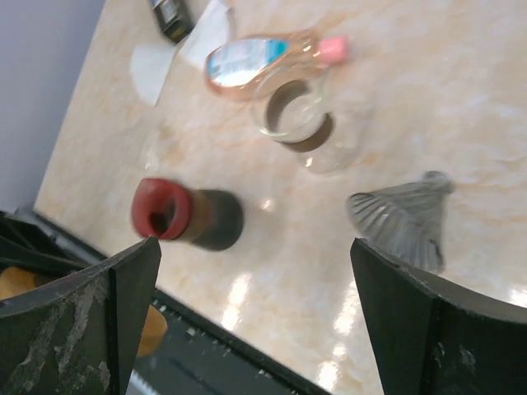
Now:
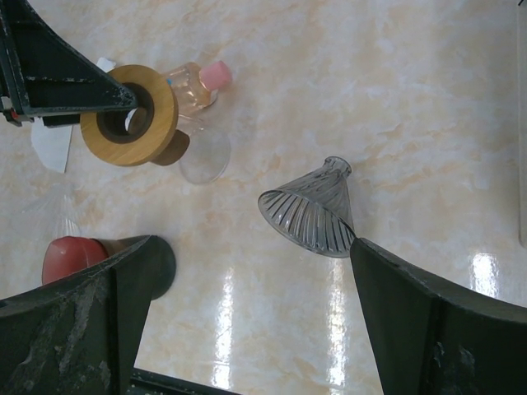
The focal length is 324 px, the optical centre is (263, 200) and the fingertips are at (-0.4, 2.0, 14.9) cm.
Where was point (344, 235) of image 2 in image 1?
[425, 251]
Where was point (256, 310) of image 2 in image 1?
[311, 292]
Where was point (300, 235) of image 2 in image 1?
[379, 238]
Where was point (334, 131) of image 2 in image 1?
[445, 143]
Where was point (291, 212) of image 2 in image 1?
[375, 214]
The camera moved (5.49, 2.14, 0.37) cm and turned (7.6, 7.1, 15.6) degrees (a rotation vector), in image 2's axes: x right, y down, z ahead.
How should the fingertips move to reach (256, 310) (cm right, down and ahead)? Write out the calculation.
In image 1: (311, 292)
Lens distortion: small
Corrected for the turn = (311, 292) rotated by (-7.6, -7.1, -15.6) degrees = (302, 327)
Disparity in x = 302 - 256 = 46 px
Pixels from centre = 302 - 263 = 39 px
Depth = (focal length · move right - pixels from centre · move ahead) / disparity = (324 · 5.49 - 39 · 0.37) / 46 = (1778.76 - 14.43) / 46 = 1764.33 / 46 = 38.4 cm
Right of the camera = (x - centre x) · depth / focal length = (256 - 263) · 38.4 / 324 = -0.8 cm
Down from the camera = (y - centre y) · depth / focal length = (310 - 200) · 38.4 / 324 = 13.0 cm
From the fingertips = (right, down, depth) - fingertips = (-0.8, 13.0, 38.4) - (-0.4, 2.0, 14.9) = (-0.4, 11.0, 23.5) cm
Between the fingers? no
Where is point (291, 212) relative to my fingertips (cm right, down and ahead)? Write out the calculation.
In image 1: (375, 214)
Lens distortion: small
Corrected for the turn = (375, 214) rotated by (-7.6, -7.1, -15.6) degrees = (338, 231)
Disparity in x = 338 - 291 = 47 px
Pixels from centre = 338 - 263 = 75 px
Depth = (focal length · move right - pixels from centre · move ahead) / disparity = (324 · 5.49 - 75 · 0.37) / 47 = (1778.76 - 27.75) / 47 = 1751.01 / 47 = 37.3 cm
Right of the camera = (x - centre x) · depth / focal length = (291 - 263) · 37.3 / 324 = 3.2 cm
Down from the camera = (y - centre y) · depth / focal length = (212 - 200) · 37.3 / 324 = 1.4 cm
From the fingertips = (right, down, depth) - fingertips = (3.2, 1.4, 37.3) - (-0.4, 2.0, 14.9) = (3.6, -0.6, 22.4) cm
Between the fingers? no
